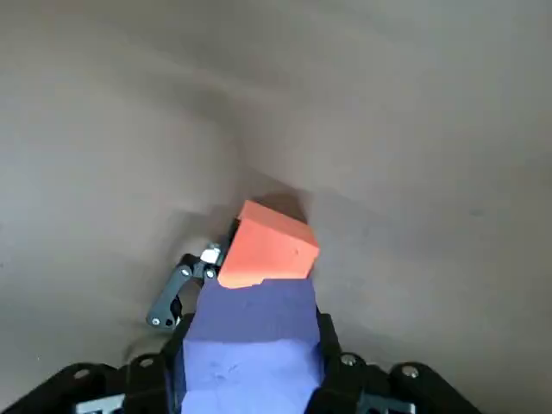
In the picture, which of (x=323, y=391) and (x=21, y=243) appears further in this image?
(x=21, y=243)

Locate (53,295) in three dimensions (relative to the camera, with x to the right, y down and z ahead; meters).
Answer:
(-0.213, 0.083, 0.314)

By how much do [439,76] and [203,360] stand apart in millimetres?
283

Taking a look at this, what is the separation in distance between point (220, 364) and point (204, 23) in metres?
0.255

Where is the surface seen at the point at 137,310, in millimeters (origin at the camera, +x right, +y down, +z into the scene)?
(-134, 98, 320)

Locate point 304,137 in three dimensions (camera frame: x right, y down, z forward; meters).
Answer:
(0.024, -0.061, 0.289)

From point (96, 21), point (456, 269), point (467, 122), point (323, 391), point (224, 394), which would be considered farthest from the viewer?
point (456, 269)

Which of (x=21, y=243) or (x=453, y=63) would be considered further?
(x=21, y=243)

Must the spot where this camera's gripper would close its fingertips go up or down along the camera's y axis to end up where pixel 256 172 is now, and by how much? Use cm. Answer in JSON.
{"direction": "up", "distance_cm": 8.7}

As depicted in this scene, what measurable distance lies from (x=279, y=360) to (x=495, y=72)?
11.68 inches

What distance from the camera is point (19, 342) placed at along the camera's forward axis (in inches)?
12.73

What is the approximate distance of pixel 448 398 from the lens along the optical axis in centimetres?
8.9

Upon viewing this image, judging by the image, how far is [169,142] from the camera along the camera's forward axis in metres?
0.287

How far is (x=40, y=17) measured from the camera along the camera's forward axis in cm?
26.4

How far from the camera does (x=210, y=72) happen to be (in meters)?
0.276

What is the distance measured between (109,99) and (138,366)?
246 mm

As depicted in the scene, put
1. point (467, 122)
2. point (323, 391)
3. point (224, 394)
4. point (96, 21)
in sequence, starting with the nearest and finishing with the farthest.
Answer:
point (323, 391), point (224, 394), point (96, 21), point (467, 122)

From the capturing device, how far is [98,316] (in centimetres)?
32.0

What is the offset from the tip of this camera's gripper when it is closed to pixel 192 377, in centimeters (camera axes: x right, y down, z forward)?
(-2.3, 0.9, -3.0)

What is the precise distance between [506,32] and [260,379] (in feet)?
1.063

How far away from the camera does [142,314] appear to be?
32.0cm

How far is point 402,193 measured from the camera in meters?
0.302

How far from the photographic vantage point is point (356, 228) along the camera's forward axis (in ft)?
1.010

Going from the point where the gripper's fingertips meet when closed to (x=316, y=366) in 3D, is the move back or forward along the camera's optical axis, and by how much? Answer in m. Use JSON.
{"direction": "back", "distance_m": 0.028}

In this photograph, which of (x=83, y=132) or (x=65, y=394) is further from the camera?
(x=83, y=132)

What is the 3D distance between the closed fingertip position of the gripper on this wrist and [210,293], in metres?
0.027

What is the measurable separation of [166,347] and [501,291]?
33.3 cm
